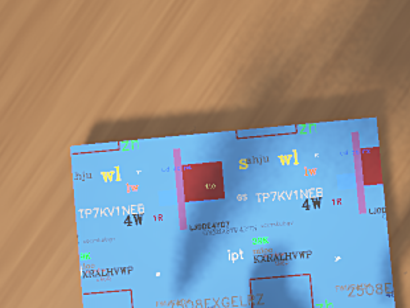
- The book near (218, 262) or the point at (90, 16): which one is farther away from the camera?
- the point at (90, 16)
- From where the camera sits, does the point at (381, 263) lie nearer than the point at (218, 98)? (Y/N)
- Y
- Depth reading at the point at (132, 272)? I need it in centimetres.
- 15.0 cm
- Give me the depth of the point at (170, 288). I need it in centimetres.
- 14.7 cm
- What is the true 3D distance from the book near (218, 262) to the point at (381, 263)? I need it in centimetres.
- 6.3 cm
